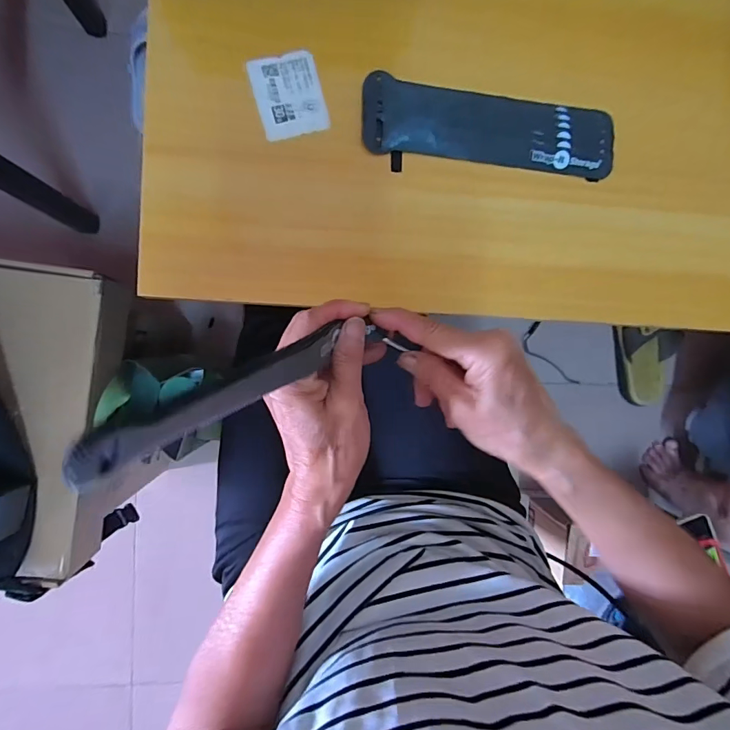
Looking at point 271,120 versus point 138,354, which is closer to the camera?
point 271,120

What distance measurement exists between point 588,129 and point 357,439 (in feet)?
1.002

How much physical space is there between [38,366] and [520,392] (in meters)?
0.461

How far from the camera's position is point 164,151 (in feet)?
0.967

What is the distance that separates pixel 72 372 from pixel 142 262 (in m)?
0.210

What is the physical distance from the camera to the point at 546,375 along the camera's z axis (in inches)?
34.38

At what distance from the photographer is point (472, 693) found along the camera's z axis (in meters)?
0.231

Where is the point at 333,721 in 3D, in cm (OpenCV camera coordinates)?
(-1.7, 19.0, 22.7)

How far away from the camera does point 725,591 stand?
276 mm

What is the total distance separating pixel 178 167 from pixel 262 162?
0.059 m

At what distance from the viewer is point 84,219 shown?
0.655 meters

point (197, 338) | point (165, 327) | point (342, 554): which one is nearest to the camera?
point (342, 554)

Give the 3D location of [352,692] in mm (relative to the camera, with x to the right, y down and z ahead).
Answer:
(-7, 184, 239)

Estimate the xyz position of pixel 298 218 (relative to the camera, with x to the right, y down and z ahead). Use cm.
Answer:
(-5.1, -11.2, 32.6)

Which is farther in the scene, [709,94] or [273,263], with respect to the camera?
[709,94]

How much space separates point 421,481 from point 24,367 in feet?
1.365

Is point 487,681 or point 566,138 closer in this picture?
point 487,681

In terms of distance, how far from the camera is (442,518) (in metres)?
0.373

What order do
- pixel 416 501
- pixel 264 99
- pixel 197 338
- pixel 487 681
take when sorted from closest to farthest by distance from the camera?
pixel 487 681
pixel 264 99
pixel 416 501
pixel 197 338

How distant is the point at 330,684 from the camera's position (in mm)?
249

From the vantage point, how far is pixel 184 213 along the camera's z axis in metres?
0.305

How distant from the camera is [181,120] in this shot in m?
0.296

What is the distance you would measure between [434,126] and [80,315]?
0.385 metres
